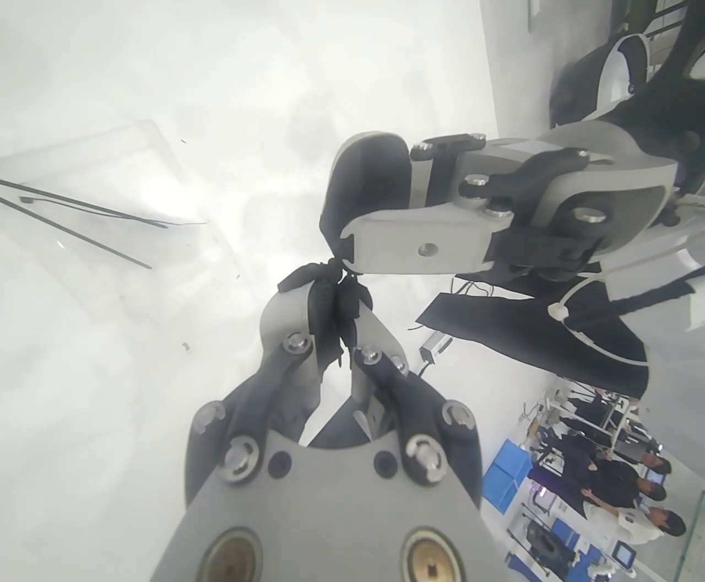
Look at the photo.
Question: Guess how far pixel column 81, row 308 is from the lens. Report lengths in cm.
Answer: Maybe 17.8 cm.

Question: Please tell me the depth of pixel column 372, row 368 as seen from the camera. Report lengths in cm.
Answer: It's 8.5 cm away.

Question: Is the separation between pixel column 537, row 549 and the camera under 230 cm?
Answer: no

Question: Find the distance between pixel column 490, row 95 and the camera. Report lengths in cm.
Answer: 36.2 cm.

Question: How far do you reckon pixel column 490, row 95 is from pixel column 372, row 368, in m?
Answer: The distance is about 0.468 m.

